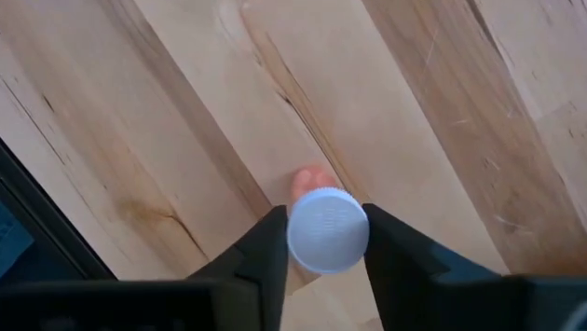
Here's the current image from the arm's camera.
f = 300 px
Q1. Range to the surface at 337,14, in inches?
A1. 5.2 in

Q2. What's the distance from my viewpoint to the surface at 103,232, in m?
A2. 0.157 m

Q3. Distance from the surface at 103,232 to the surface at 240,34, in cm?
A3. 12.2 cm

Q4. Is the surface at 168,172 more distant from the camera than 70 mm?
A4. yep

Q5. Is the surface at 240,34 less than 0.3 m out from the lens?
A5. yep

